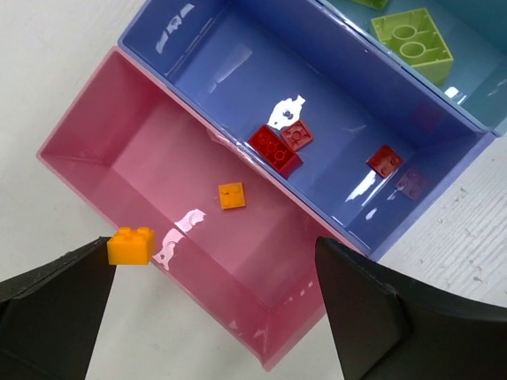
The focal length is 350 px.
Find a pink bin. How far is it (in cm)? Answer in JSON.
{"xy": [144, 160], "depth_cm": 24.7}
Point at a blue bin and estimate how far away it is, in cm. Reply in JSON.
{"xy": [254, 58], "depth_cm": 23.0}
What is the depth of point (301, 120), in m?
0.22
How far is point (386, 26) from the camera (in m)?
0.21
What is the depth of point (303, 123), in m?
0.23
